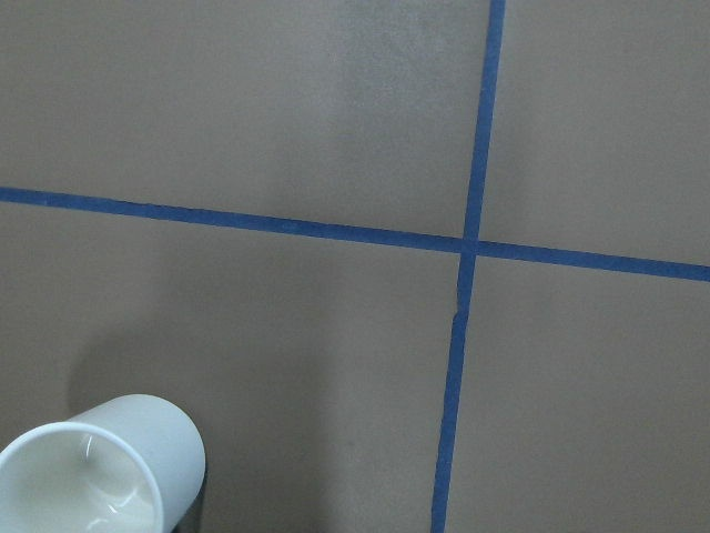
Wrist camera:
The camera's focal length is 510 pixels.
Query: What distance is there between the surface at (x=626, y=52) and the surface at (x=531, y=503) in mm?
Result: Measured point to point, the surface at (x=626, y=52) and the surface at (x=531, y=503) are 304 millimeters apart.
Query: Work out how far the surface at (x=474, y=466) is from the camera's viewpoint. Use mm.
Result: The camera's distance to the surface at (x=474, y=466) comes out to 337 millimeters.
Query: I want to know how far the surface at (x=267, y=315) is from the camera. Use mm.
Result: The surface at (x=267, y=315) lies at roughly 343 millimeters from the camera.
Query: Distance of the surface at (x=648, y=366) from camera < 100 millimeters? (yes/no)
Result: no
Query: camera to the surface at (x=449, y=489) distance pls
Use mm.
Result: The distance between the lens and the surface at (x=449, y=489) is 337 millimeters.
